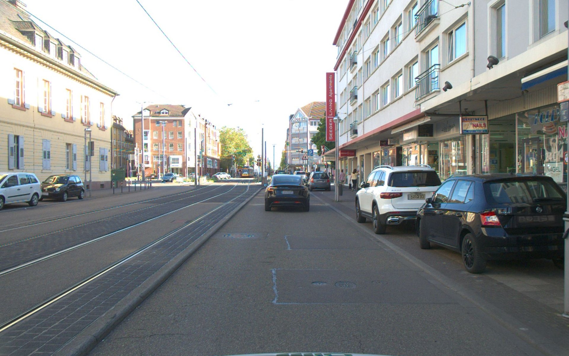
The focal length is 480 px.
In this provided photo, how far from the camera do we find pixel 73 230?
1224cm

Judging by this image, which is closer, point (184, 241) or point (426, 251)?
point (426, 251)

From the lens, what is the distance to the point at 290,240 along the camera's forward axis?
10997mm

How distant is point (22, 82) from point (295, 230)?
26.0 meters

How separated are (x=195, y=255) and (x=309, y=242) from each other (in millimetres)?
2862

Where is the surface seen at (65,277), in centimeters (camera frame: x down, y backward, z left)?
(135, -664, 311)

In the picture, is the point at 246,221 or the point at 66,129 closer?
the point at 246,221

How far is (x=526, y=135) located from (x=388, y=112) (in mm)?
13606

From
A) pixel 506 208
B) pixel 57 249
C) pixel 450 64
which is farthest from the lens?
pixel 450 64

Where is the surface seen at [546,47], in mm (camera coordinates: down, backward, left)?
(-2190, -8592, -4625)

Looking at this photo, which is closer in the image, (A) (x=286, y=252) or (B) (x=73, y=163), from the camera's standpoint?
(A) (x=286, y=252)

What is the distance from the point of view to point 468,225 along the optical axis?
292 inches

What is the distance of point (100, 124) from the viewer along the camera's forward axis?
143ft

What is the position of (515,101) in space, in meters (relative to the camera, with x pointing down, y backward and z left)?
(-1.95, -13.37, -6.31)

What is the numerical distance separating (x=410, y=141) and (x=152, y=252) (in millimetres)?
14808

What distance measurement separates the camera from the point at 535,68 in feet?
31.5

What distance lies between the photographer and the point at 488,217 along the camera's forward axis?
22.7ft

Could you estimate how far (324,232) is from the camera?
41.1 feet

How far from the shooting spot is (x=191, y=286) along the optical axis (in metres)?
6.46

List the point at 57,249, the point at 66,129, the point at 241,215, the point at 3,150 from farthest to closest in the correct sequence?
the point at 66,129 → the point at 3,150 → the point at 241,215 → the point at 57,249

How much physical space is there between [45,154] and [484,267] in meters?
33.2

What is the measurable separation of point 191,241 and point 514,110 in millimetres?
9520

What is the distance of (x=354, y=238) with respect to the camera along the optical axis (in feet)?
37.3
